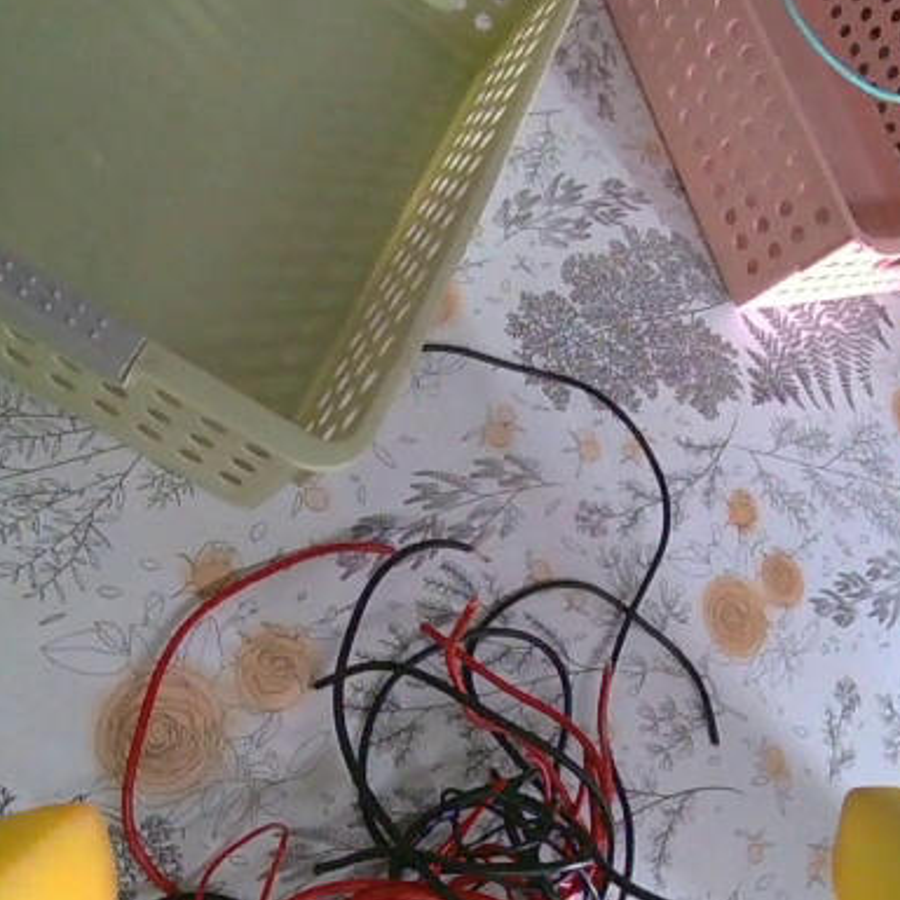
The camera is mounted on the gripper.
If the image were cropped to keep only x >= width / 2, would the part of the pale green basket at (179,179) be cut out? Yes.
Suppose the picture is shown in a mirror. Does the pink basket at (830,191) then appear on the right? No.
